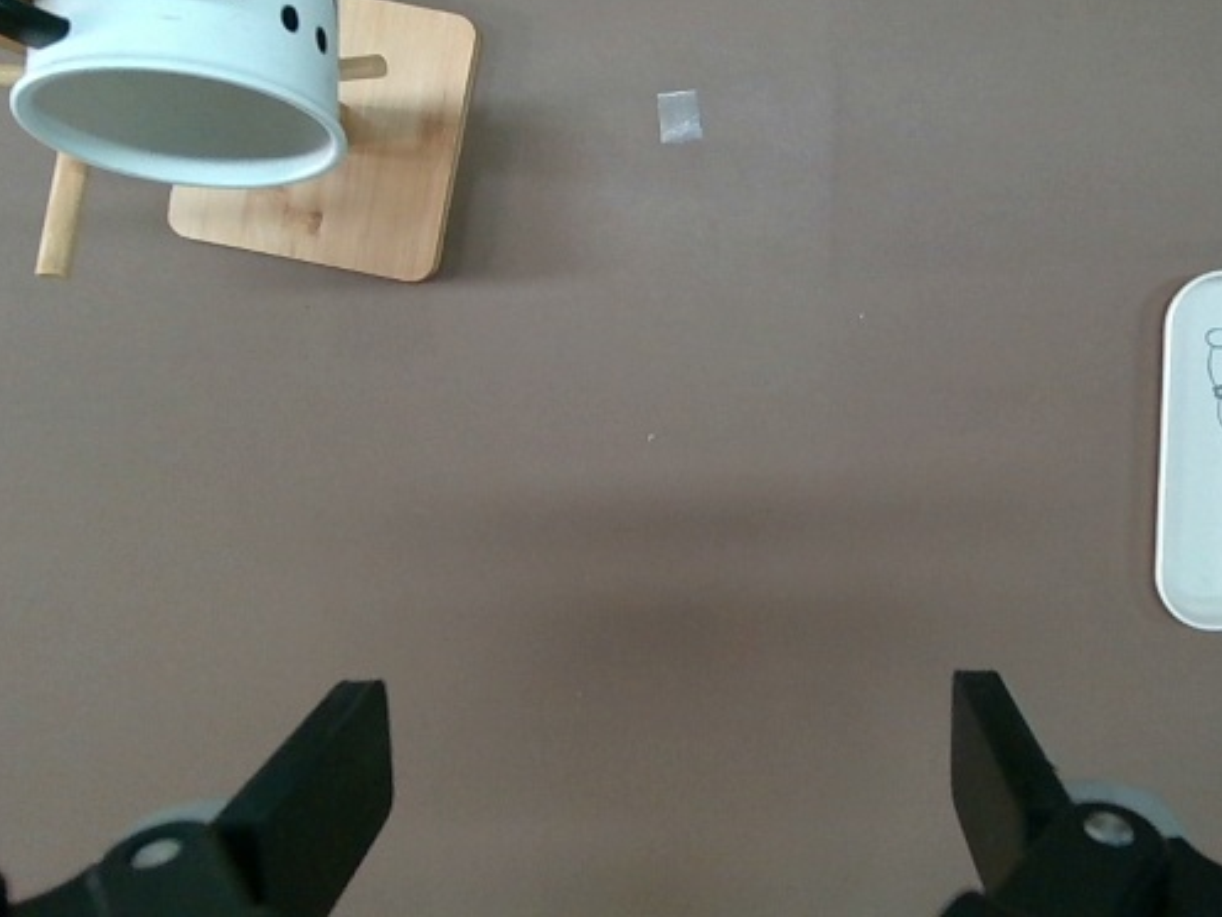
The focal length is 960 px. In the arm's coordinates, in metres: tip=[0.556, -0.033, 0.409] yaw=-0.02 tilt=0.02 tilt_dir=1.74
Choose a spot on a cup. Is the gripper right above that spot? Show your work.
Cup: at (178, 30)
Spot straight below the gripper: (724, 394)
Gap right in the picture ≈ -0.153 m
Gap up in the picture ≈ 0.147 m
Picture right, in the arm's axes = (cos(yaw), sin(yaw)) = (cos(-0.02), sin(-0.02)) = (1.000, -0.020)
Picture up, in the arm's axes = (-sin(yaw), cos(yaw)) = (0.020, 1.000)
Move = gap right × picture right + gap up × picture up = -0.153 × (1.000, -0.020) + 0.147 × (0.020, 1.000) = (-0.150, 0.150) m
Goal = tip + move = (0.556, -0.033) + (-0.150, 0.150) = (0.406, 0.117) m
Length of the move = √((-0.150)² + 0.150²) = 0.212 m
Lined up (within 0.02 m)? 0.212 ≥ 0.02, so no
